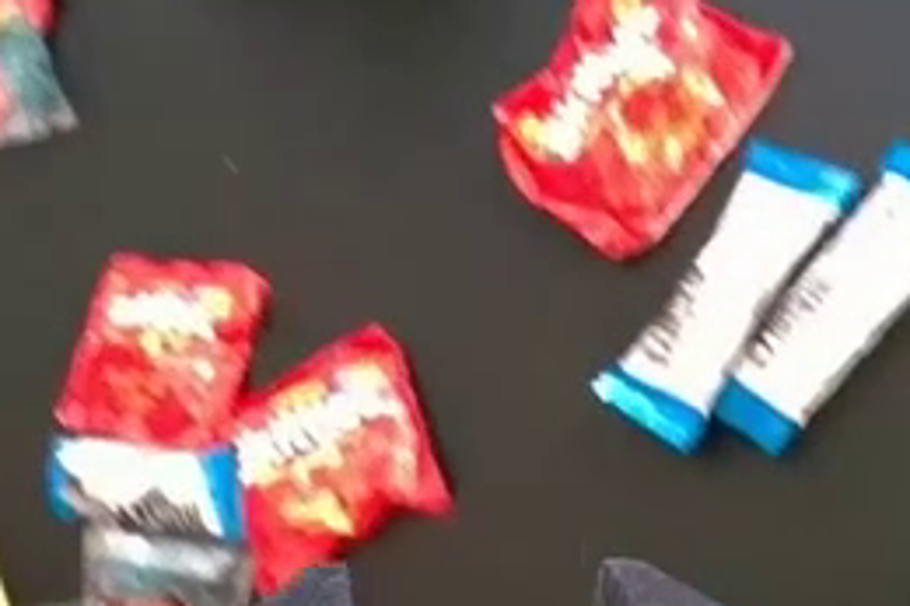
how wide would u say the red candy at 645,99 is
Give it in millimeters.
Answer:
66
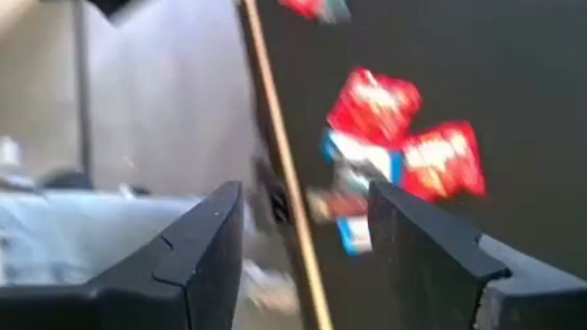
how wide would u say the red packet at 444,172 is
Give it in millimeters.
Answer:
66
